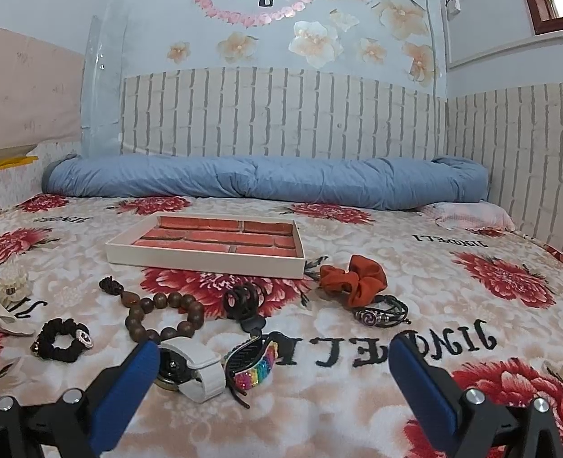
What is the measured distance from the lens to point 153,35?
3.782ft

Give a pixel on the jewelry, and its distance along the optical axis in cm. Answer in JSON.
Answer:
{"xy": [164, 314], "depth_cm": 29.6}

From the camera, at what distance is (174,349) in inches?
7.22

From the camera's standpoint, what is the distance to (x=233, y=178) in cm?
98.0

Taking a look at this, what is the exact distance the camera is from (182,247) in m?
0.496

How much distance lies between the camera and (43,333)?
0.633 ft

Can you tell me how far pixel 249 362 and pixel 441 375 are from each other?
6.58 inches

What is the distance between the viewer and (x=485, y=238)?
0.752m

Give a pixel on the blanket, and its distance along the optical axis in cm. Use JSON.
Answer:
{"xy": [317, 434], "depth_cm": 15.6}

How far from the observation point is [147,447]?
0.125 metres

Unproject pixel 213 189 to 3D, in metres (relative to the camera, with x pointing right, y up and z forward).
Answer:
(-0.243, 0.146, 0.981)

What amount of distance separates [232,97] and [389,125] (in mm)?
831

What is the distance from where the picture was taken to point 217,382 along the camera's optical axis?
17.4 cm

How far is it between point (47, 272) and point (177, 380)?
1.165ft

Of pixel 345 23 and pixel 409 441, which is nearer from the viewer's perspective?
pixel 409 441

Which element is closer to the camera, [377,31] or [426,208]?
[426,208]

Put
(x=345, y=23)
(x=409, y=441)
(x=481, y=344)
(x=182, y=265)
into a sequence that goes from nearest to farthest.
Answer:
(x=409, y=441)
(x=481, y=344)
(x=182, y=265)
(x=345, y=23)

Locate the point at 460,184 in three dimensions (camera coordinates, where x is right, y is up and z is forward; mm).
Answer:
(705, 190, 925)

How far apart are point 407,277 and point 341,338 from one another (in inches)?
8.37
